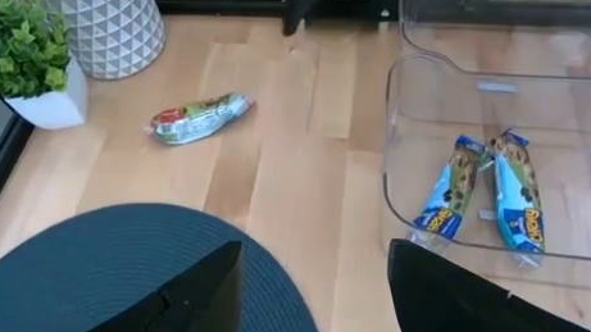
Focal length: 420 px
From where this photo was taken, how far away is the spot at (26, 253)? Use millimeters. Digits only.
401

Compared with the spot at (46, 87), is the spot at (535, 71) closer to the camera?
Nope

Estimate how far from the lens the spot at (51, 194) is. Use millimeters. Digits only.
441

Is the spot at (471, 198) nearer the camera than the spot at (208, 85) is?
Yep

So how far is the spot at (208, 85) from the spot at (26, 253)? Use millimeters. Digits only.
278

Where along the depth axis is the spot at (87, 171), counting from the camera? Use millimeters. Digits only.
456

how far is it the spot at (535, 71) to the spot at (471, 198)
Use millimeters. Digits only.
197

